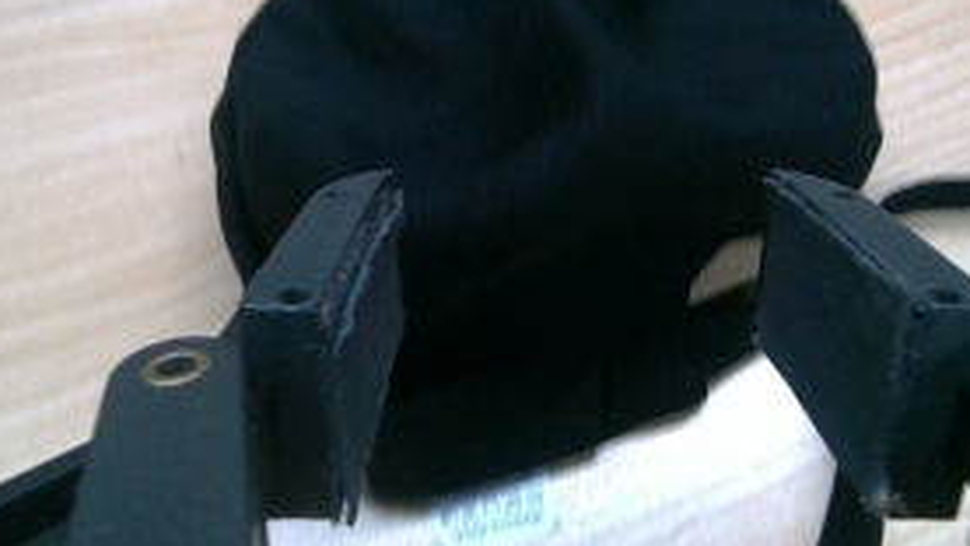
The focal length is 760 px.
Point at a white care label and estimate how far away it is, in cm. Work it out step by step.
Position in the image: (488, 519)
Endpoints: (435, 533), (556, 500)
Span in pixels = sqrt((556 - 435)^2 + (533 - 500)^2) = 125 px
True span ≈ 3.0 cm
Depth = focal length * true span / span in pixels = 760 * 3.0 / 125 = 18.2 cm
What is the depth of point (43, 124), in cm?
25.2
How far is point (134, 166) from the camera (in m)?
0.242
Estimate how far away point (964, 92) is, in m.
0.260
